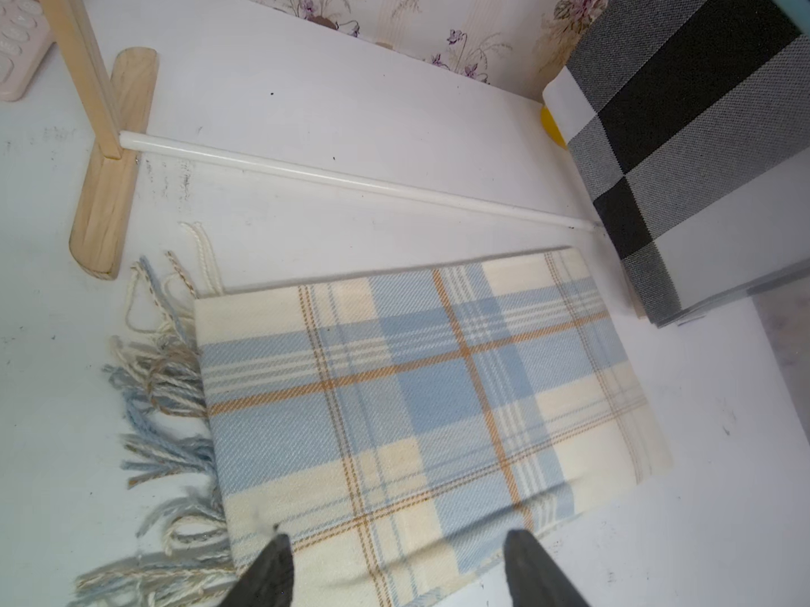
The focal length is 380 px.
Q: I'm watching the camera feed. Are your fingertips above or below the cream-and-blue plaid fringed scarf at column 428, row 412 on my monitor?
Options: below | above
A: below
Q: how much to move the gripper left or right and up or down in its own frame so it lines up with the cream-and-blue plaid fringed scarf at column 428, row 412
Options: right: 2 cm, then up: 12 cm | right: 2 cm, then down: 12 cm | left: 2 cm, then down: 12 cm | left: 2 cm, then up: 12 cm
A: right: 2 cm, then down: 12 cm
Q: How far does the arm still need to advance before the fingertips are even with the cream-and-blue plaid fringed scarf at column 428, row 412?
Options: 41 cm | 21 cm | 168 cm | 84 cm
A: 21 cm
